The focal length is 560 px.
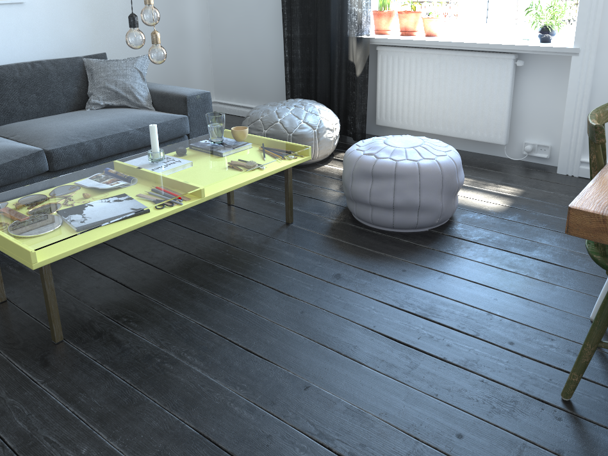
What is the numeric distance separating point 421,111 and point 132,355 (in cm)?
279

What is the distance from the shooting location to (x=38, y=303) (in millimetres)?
2218

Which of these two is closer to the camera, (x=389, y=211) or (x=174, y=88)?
(x=389, y=211)

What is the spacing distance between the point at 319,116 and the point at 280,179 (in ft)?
1.74

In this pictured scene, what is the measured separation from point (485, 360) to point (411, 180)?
987 mm

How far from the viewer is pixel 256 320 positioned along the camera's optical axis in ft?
6.88

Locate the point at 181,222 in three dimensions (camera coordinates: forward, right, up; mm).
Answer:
(2908, -629, 29)

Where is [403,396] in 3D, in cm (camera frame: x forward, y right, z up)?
(173, 29, -49)

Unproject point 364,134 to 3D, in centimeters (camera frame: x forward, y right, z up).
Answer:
(418, 45, 70)

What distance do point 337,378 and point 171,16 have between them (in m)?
3.82

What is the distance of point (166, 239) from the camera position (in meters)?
2.72

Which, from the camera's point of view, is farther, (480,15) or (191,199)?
(480,15)

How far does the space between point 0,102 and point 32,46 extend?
26.8 inches

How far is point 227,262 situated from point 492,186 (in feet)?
5.59

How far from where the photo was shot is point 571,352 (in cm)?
190

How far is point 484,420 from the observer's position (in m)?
1.64

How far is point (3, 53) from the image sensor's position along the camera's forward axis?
3677 mm

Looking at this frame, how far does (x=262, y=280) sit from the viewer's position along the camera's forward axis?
92.7 inches

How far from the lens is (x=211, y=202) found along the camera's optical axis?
3151 millimetres

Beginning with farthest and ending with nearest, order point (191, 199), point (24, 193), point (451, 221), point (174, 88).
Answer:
point (24, 193) → point (174, 88) → point (451, 221) → point (191, 199)

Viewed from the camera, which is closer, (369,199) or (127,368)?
(127,368)

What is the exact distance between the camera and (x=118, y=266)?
2.48 meters

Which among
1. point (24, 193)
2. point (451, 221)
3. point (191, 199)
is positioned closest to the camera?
point (191, 199)
